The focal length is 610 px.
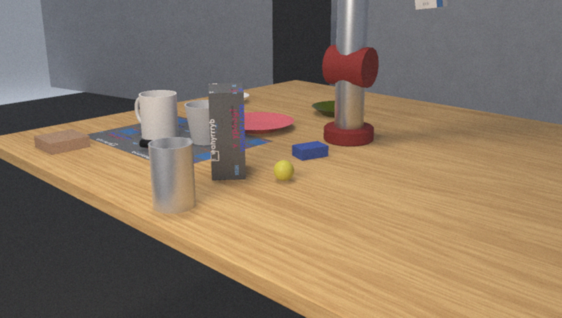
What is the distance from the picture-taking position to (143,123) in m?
1.441

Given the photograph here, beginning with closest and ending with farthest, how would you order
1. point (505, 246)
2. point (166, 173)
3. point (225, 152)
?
point (505, 246) → point (166, 173) → point (225, 152)

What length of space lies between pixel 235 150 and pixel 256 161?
0.131 metres

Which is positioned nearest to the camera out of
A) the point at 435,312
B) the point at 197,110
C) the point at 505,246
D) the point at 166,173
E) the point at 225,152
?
the point at 435,312

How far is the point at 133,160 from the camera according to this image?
1.291 metres

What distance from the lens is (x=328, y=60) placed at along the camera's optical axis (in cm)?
136.4

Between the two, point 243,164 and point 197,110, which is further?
point 197,110

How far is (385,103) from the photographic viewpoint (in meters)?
1.818

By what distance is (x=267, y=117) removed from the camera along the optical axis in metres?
1.607

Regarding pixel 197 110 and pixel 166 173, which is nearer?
pixel 166 173

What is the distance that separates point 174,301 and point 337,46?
4.297 feet

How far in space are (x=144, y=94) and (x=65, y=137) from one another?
8.44 inches

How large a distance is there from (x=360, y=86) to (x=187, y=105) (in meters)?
0.403

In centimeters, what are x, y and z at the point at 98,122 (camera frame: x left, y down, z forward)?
(48.5, -9.6, 160.7)

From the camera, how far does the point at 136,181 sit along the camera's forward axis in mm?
1166

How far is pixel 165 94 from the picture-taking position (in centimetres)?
149.1

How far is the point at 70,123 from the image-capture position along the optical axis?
1602 mm

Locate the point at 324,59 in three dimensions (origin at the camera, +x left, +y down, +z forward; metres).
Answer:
(-0.098, -0.226, 1.370)

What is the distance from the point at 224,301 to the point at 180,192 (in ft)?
4.423

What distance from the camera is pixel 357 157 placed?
1306 mm

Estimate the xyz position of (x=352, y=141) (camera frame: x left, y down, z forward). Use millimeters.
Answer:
(-163, -40, 1376)

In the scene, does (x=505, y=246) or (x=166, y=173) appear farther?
(x=166, y=173)

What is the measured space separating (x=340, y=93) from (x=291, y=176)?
31.0cm
